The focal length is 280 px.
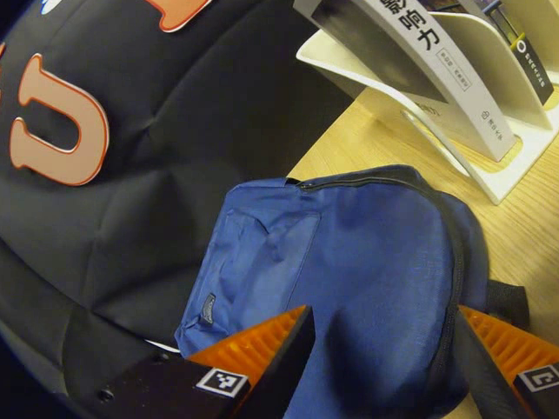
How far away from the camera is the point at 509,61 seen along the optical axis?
120mm

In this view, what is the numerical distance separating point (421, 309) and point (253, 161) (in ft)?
1.824

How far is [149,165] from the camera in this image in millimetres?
597

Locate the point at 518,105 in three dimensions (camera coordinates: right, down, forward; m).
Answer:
(0.210, -0.110, 0.166)

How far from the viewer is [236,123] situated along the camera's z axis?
0.573 meters

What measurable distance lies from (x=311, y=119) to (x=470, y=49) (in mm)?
470

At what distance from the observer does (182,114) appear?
0.531m

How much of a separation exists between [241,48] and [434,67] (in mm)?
445

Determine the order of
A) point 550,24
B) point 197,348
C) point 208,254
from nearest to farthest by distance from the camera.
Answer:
point 550,24, point 197,348, point 208,254

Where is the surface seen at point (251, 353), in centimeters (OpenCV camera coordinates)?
(-1.7, 7.0, 10.7)

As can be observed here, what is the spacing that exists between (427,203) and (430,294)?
78 millimetres

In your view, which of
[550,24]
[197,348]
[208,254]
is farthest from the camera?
[208,254]

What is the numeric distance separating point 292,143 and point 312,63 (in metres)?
0.371

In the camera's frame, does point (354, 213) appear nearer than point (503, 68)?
No

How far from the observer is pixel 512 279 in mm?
156

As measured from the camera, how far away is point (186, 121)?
543 mm

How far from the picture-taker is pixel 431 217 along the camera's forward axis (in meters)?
0.177

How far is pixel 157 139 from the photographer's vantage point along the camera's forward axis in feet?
1.824

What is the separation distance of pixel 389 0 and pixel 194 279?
33.58 inches

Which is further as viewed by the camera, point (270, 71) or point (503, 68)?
point (270, 71)

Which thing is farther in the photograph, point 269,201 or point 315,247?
point 269,201

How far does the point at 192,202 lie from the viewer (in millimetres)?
687

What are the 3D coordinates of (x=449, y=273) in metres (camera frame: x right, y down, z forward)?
(0.107, 0.050, 0.151)
